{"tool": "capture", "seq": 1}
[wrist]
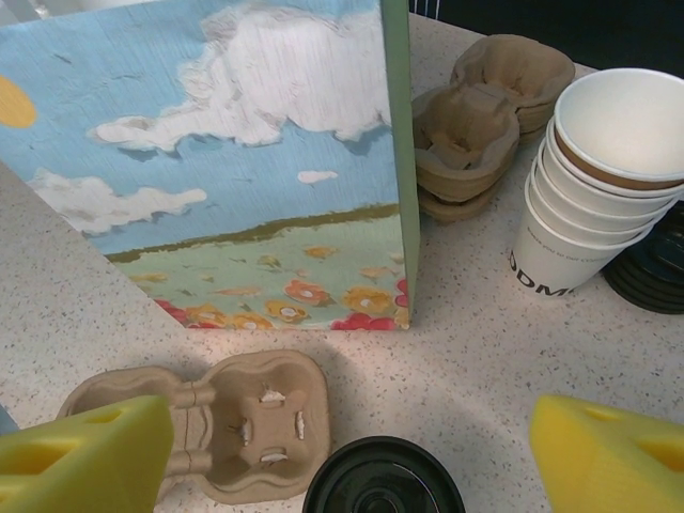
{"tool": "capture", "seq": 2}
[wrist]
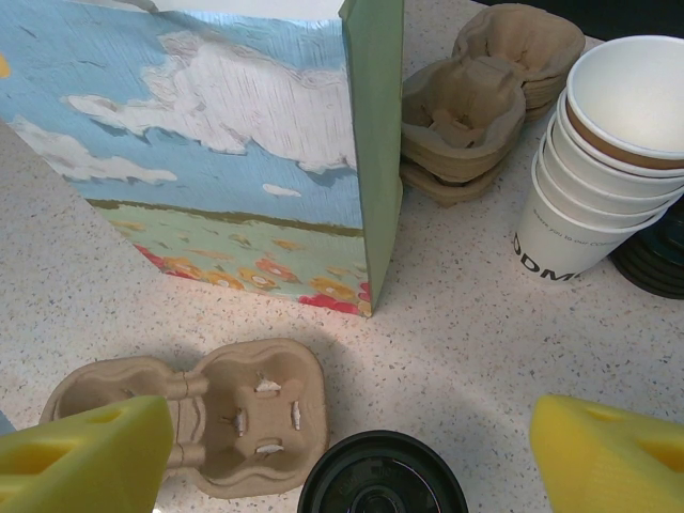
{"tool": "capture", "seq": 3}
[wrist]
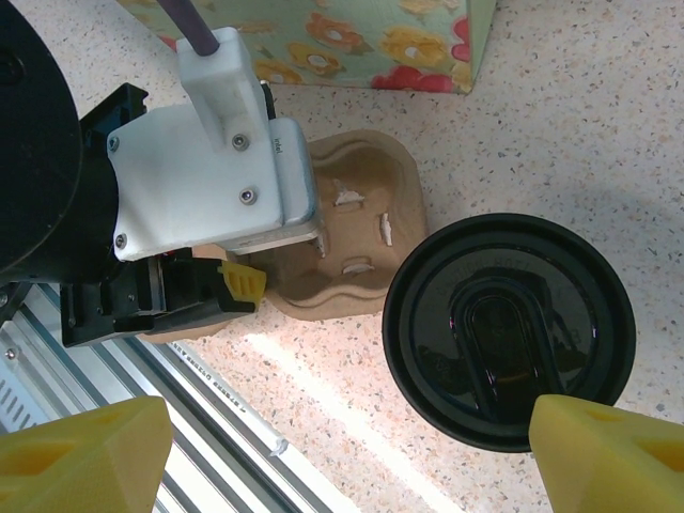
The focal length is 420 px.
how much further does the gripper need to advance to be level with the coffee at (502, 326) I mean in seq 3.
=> 5.3 centimetres forward.
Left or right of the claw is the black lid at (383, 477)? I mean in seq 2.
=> Going by the photo, right.
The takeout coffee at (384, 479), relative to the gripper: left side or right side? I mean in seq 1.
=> Confirmed: right.
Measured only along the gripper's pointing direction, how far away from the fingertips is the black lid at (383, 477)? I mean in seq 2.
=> 7.5 centimetres ahead.
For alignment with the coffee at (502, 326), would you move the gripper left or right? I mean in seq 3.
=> From what I can see, right.
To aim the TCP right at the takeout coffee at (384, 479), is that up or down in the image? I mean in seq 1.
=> Nudge it down.
